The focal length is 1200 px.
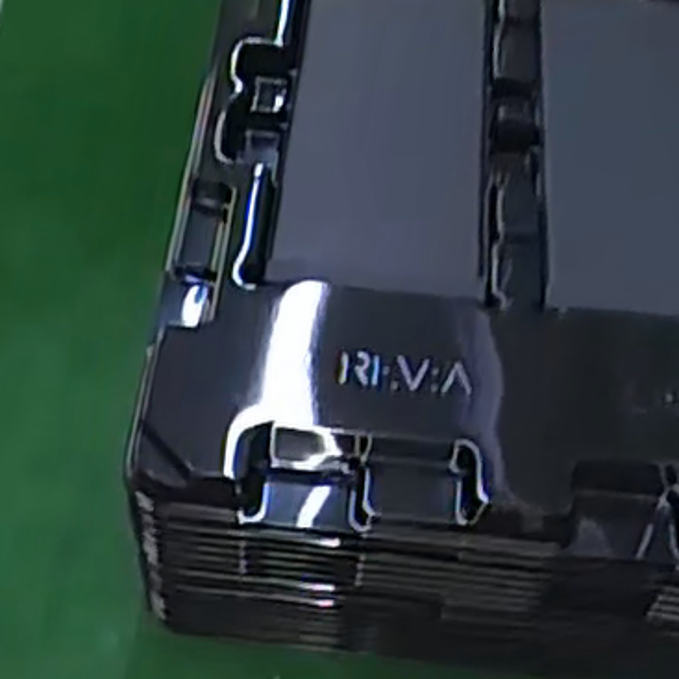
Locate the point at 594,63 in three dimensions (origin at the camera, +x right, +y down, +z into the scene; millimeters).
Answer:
(65, -70, 313)

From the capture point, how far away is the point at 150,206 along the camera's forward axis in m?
0.35

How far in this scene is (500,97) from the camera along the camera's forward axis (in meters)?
0.31

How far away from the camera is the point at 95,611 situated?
0.958 feet

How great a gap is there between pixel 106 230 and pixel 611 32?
0.495 ft

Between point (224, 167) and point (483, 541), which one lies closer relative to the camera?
point (483, 541)

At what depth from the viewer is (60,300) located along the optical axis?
0.34 meters

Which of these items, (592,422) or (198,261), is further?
(198,261)

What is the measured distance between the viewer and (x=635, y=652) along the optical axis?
0.27m

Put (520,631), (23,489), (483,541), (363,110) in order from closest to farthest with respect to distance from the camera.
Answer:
(483,541) → (520,631) → (23,489) → (363,110)

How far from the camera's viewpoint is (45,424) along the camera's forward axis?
317 millimetres

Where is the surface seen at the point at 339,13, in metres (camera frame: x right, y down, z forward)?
(0.000, -0.089, 0.331)

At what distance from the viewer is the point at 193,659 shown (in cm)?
28.5

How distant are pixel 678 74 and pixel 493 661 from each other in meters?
0.15

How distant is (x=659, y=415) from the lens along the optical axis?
24.5 cm

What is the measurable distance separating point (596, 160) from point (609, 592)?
10.5 centimetres

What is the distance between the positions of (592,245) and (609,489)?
0.06m

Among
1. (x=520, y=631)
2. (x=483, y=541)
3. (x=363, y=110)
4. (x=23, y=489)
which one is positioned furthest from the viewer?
(x=363, y=110)

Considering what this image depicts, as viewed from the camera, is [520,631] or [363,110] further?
[363,110]

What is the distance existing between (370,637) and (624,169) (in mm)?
125

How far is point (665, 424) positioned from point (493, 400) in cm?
3.4

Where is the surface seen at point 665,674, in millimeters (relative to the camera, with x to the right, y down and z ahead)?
(74, 76, 278)

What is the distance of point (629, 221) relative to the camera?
0.28 m
